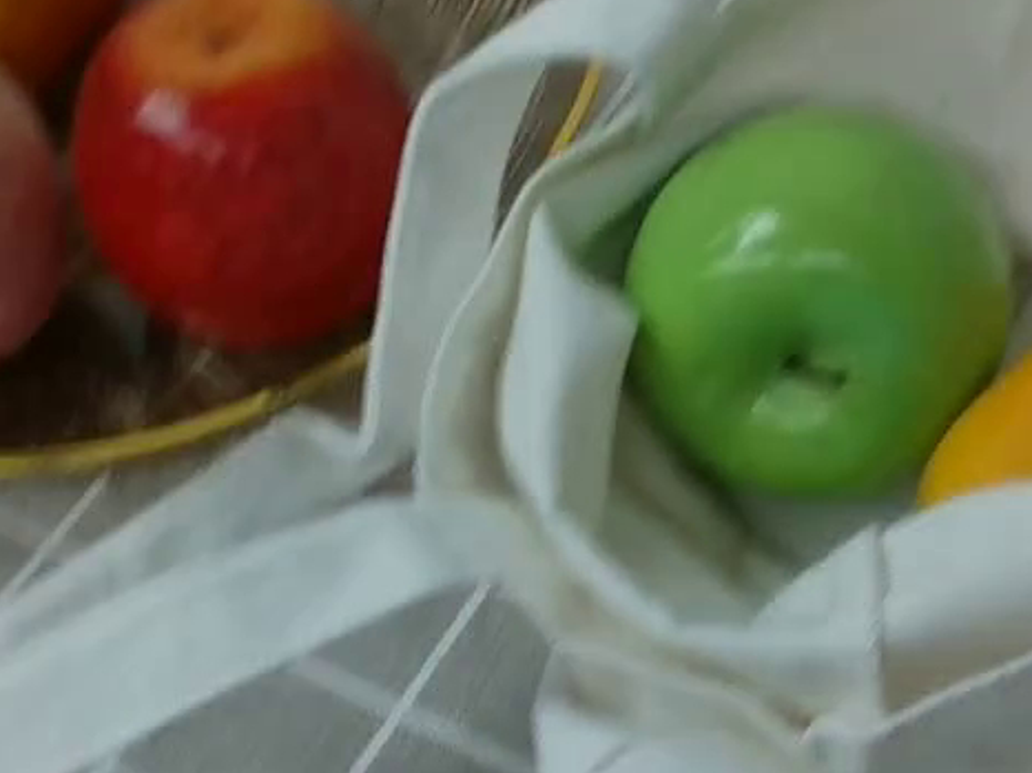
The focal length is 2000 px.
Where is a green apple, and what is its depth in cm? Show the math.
Pixel: (820, 255)
Edge pixels: (691, 455), (931, 145)
Apparent span = √((931 − 691)² + (455 − 145)²) = 392 px
Real span ≈ 8.0 cm
Distance = focal length × real span ÷ apparent span = 2000 × 8.0 ÷ 392 = 40.8 cm
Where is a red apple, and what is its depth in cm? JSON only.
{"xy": [238, 94], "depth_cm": 43.5}
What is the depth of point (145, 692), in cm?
36.5
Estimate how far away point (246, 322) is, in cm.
46.0
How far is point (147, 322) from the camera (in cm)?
48.9
